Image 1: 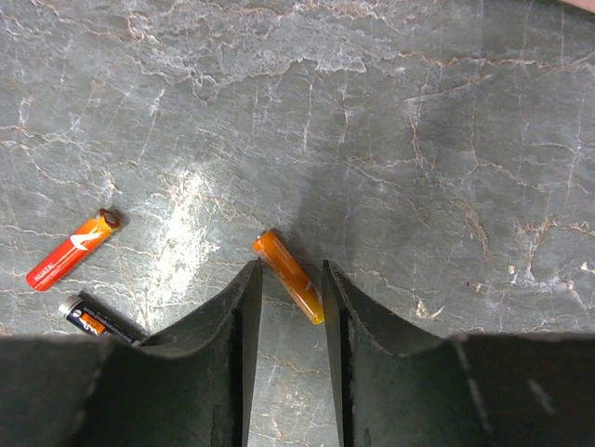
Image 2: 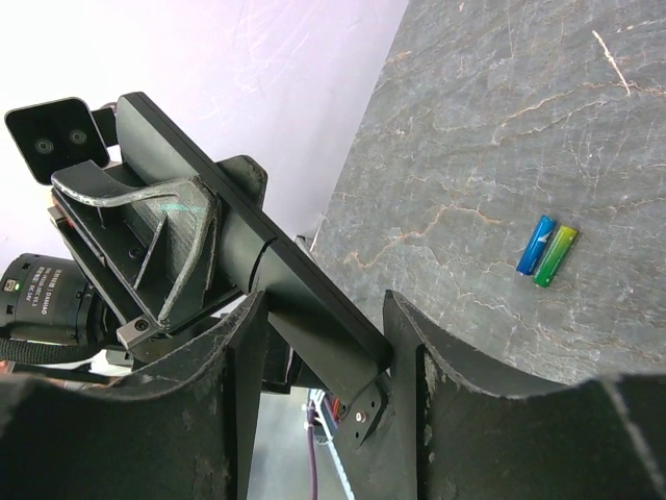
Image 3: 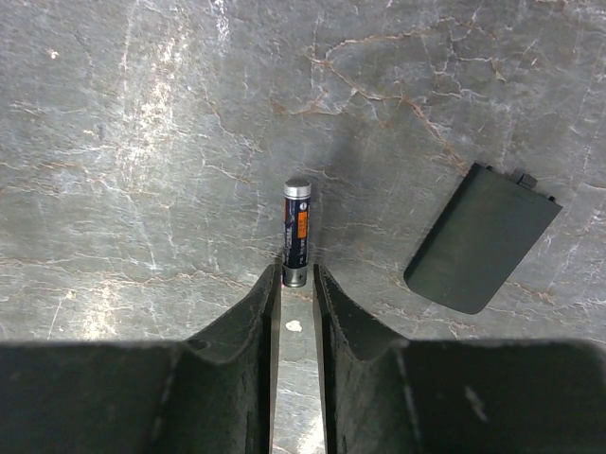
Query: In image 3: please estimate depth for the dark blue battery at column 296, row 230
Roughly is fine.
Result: 0.14 m
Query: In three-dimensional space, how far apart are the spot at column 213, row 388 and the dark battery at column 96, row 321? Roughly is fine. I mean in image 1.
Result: 0.11 m
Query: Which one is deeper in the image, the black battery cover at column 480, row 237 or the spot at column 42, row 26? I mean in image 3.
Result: the black battery cover at column 480, row 237
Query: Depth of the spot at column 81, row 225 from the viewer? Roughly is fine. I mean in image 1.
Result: 0.15 m
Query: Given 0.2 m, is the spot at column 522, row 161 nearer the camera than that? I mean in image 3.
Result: yes
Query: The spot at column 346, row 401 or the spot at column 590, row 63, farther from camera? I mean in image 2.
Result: the spot at column 590, row 63
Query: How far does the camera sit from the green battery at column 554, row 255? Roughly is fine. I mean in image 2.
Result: 0.27 m
